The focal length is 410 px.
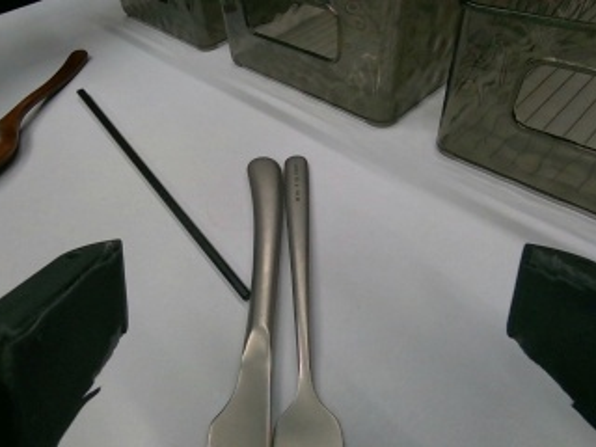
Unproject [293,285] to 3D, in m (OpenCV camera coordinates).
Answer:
(-0.002, 0.026, 0.170)

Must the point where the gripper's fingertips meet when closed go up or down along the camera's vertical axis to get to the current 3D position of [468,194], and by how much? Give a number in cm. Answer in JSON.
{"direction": "up", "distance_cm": 2.0}

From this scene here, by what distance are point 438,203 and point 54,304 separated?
172 mm

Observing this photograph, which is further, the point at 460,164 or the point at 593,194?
the point at 460,164

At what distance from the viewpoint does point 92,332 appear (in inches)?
2.83

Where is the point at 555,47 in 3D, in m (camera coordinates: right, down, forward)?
(0.097, -0.066, 0.157)

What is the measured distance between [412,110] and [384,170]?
0.057 meters

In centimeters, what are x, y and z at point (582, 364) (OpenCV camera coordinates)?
(4.7, 2.3, 6.9)

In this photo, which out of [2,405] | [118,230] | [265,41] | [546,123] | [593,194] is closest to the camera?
[2,405]

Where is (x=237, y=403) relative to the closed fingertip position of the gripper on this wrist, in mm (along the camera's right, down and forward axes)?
(-24, 56, 28)

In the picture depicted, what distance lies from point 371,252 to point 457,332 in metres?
0.047

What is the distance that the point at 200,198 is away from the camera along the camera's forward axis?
21.5 centimetres

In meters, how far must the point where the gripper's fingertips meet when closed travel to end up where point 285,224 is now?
0.085

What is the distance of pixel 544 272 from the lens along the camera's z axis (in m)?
0.075

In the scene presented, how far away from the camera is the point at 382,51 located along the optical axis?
8.30 inches

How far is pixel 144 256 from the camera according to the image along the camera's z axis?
7.53 inches

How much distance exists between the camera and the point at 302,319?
0.159 metres

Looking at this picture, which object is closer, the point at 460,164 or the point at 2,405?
the point at 2,405

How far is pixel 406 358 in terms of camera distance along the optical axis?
0.148 meters

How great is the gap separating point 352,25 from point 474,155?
92 millimetres

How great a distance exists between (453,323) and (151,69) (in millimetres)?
294

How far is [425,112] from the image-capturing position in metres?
0.246

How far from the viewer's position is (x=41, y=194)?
23.1 cm

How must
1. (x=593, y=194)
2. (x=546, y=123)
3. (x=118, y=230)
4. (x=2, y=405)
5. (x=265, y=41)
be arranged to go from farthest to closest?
(x=265, y=41)
(x=546, y=123)
(x=118, y=230)
(x=593, y=194)
(x=2, y=405)

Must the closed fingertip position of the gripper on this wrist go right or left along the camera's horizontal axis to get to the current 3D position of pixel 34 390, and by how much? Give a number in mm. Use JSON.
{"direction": "left", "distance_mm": 41}

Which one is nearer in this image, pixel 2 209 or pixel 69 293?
pixel 69 293

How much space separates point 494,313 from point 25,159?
0.933 feet
